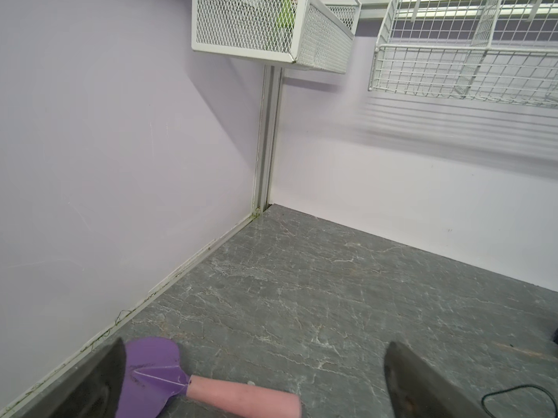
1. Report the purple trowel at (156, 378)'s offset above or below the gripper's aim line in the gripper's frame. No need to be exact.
Down by 14 centimeters
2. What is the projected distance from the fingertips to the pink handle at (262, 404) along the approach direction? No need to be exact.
Around 7 centimeters
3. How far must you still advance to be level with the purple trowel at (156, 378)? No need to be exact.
Around 9 centimeters
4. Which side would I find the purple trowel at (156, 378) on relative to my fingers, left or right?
Left
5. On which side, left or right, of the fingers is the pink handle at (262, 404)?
Right
